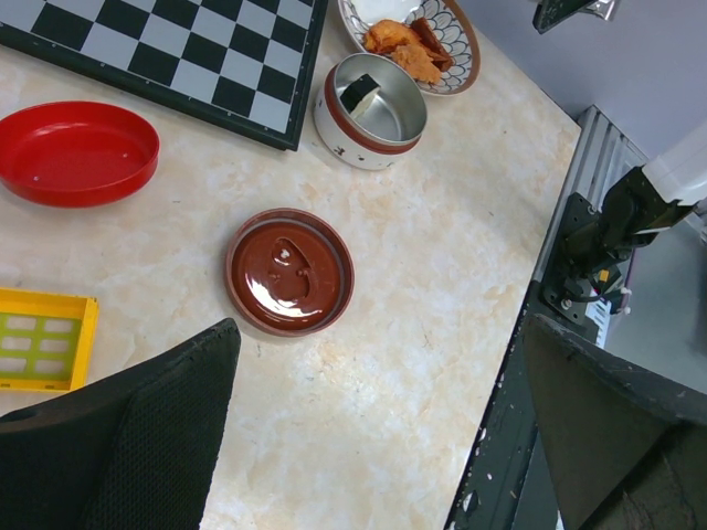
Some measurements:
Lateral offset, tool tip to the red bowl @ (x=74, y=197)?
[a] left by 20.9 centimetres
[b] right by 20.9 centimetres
a
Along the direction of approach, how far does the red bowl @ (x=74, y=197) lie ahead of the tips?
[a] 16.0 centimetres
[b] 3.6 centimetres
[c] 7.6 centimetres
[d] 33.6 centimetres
a
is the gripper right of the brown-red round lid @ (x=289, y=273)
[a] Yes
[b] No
a
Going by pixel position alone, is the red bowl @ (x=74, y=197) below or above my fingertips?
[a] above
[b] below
a
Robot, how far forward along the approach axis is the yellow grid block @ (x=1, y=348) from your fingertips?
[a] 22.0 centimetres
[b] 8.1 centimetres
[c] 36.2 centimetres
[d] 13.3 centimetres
b
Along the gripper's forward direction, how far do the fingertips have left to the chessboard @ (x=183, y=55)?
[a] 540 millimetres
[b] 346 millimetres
b
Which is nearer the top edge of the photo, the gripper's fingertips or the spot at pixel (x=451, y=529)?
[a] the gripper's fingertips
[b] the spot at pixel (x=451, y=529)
a
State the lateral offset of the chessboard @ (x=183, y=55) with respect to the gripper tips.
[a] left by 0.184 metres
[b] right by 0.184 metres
a
